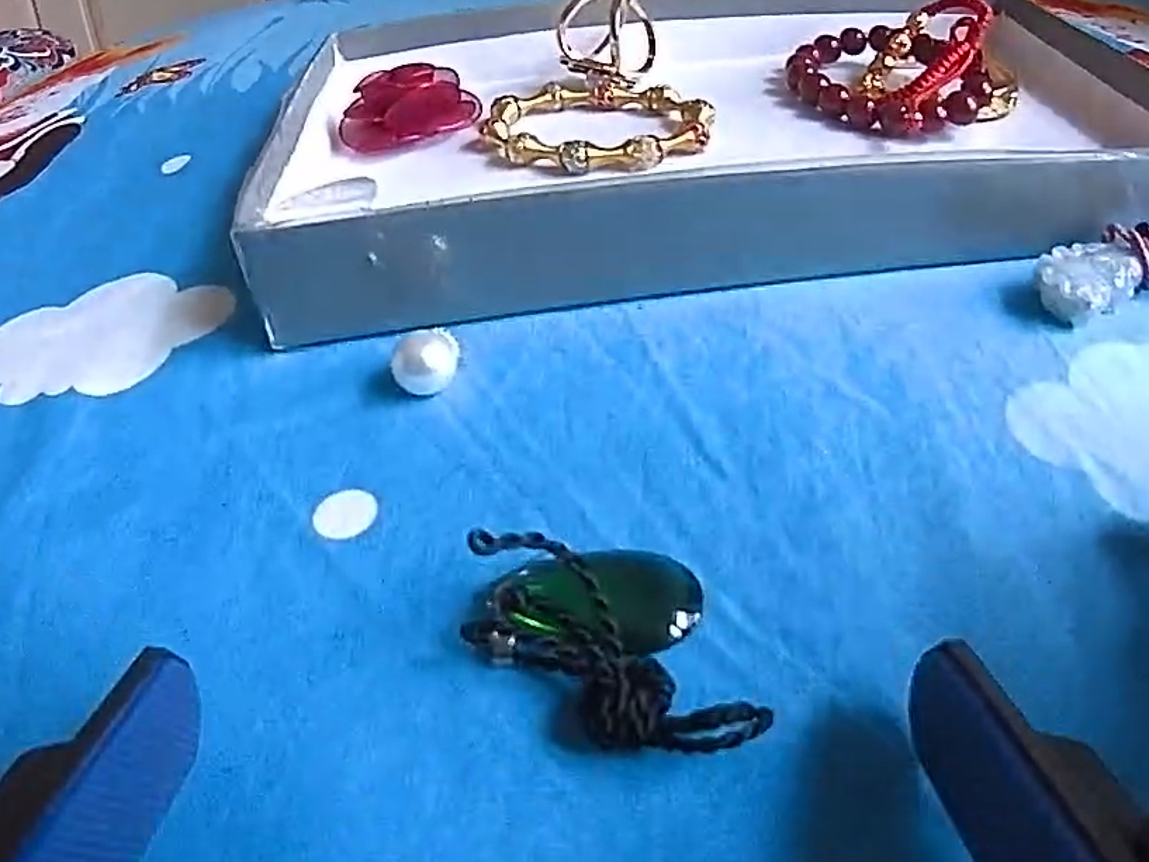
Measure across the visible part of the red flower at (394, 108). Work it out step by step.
Physical size ~ 4.3 cm
Opposite edges: (338, 124), (462, 89)
Size in the image = sqrt((462 - 338)**2 + (124 - 89)**2) = 129 px
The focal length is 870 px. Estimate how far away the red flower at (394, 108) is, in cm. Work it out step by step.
Depth = focal length * physical size / size in the image = 870 * 4.3 / 129 = 29.0 cm
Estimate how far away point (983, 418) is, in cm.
16.2
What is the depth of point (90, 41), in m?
0.862
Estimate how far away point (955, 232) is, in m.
0.196
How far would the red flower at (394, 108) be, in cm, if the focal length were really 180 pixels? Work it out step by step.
Depth = focal length * physical size / size in the image = 180 * 4.3 / 129 = 6.0 cm
